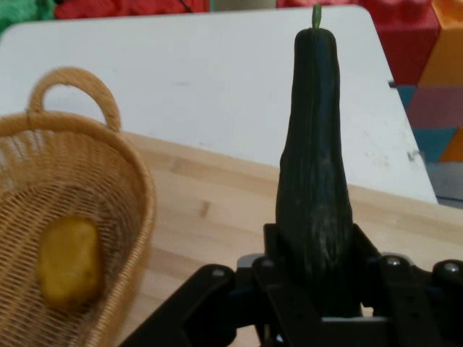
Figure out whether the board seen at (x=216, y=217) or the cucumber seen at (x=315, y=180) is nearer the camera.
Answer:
The cucumber is closer.
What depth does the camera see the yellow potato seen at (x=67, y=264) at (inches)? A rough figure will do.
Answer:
I'd say 15 in.
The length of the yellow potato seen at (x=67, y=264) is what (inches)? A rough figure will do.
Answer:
About 3 in.
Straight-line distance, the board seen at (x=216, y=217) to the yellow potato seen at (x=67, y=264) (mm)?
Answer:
~161 mm
